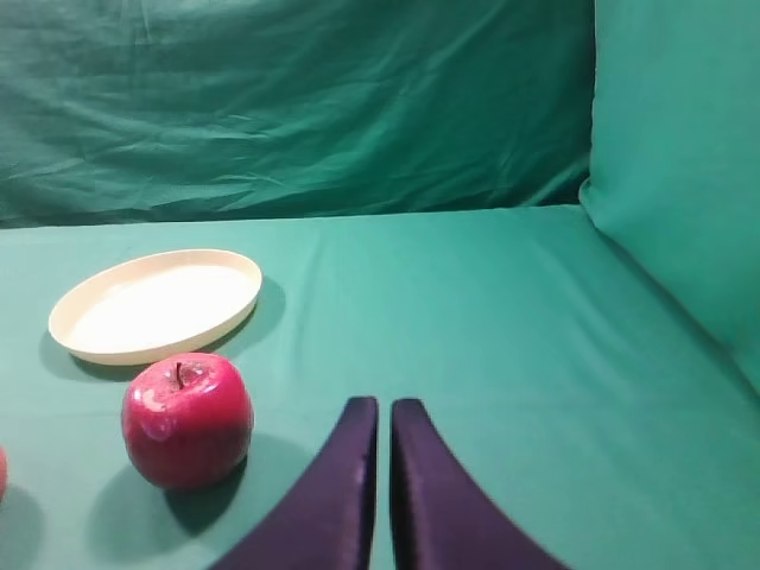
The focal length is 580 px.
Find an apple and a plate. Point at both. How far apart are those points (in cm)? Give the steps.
Apple: at (187, 419), depth ≈ 32.8 cm
Plate: at (154, 304), depth ≈ 56.7 cm
Gap in the image plane ≈ 12.1 cm
Depth gap = 56.7 - 32.8 = 23.9 cm
Straight-line distance = √(gap in the image plane² + depth gap²) = √(12.1² + 23.9²) = 26.8 cm
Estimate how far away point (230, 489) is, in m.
0.363
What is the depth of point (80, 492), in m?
0.372
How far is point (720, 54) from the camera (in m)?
0.403
